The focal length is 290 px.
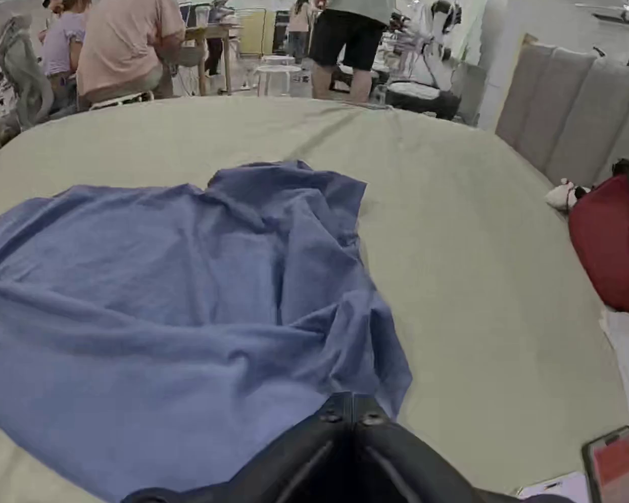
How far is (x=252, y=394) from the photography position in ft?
0.57

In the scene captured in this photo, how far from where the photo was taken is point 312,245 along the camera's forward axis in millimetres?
240

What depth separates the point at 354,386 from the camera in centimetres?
17.7

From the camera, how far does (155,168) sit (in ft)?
1.35

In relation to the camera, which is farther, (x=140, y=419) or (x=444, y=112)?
(x=444, y=112)

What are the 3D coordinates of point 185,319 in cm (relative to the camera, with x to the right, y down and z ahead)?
(-10.3, 5.2, 21.1)

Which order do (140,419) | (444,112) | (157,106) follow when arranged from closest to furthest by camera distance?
(140,419), (157,106), (444,112)

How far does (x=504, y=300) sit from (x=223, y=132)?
0.56m

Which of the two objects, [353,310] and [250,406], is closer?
[250,406]

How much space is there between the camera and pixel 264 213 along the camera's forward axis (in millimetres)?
298

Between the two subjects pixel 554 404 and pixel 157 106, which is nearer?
pixel 554 404

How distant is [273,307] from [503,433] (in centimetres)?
20.1

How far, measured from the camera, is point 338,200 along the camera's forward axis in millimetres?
332

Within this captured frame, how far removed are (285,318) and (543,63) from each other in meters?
0.88

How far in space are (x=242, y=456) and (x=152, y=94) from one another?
169.3 cm

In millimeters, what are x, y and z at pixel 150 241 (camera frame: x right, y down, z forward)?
(-171, -13, 271)

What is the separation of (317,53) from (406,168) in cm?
144.6

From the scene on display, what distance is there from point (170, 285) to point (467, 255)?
0.30 m

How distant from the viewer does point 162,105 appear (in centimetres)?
74.2

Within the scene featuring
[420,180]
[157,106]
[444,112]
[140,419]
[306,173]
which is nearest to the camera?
[140,419]

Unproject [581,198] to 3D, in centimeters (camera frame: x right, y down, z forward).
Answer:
(44.6, -10.2, 33.9)

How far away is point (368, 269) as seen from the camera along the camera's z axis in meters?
0.27

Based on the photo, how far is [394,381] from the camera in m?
0.18
